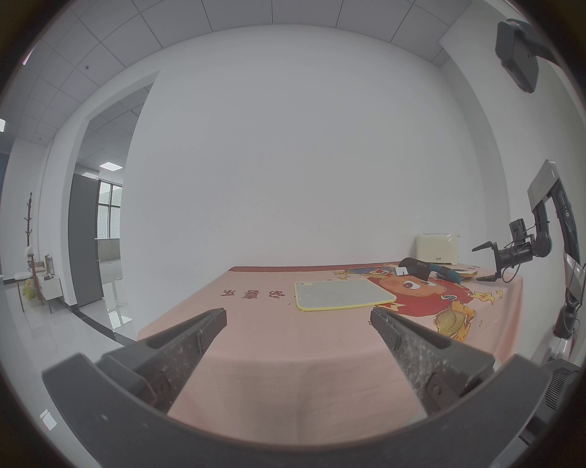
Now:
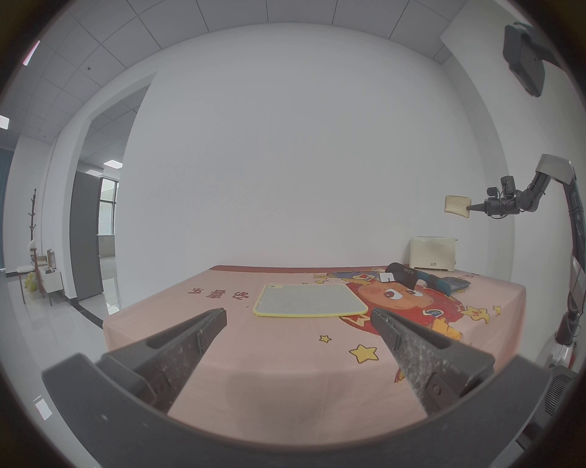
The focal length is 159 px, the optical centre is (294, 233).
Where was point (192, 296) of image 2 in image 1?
[226, 298]
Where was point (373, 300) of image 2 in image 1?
[396, 290]
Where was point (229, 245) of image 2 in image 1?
[246, 246]
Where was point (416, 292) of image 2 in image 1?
[429, 283]
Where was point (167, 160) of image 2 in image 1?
[176, 161]
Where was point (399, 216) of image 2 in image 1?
[405, 215]
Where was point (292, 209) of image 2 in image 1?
[308, 210]
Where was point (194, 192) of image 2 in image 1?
[208, 193]
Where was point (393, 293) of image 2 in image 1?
[411, 284]
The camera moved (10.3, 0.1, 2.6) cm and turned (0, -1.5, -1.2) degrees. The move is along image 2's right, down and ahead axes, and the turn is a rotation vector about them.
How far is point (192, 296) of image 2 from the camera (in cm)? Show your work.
Match in image 1: (226, 298)
Lens distortion: too large to triangulate
Depth by eye ~ 36.3 cm
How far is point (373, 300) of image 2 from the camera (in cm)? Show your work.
Match in image 1: (396, 290)
Lens distortion: too large to triangulate
Depth by eye ~ 37.2 cm
